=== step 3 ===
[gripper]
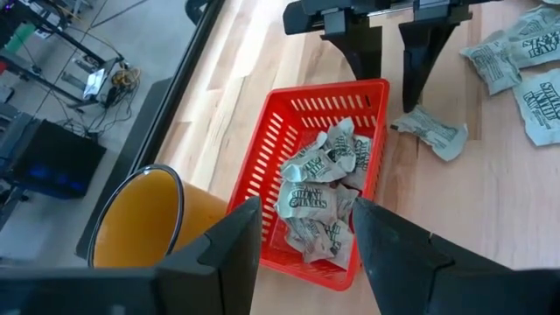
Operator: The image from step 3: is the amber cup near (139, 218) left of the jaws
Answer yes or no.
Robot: yes
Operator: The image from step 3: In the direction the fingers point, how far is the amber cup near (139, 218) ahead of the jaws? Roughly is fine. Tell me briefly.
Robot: The amber cup near (139, 218): 14 centimeters.
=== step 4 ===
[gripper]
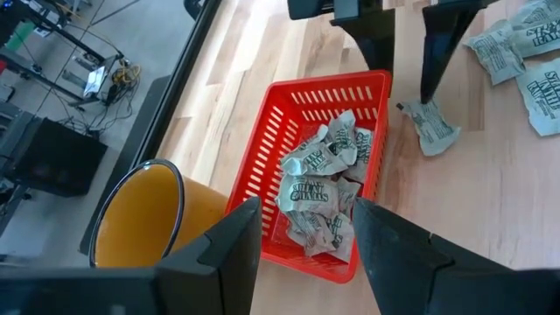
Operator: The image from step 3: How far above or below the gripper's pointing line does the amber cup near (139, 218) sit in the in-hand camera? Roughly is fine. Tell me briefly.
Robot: About 9 centimeters down.
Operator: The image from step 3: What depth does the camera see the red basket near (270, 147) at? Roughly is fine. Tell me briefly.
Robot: About 27 centimeters.
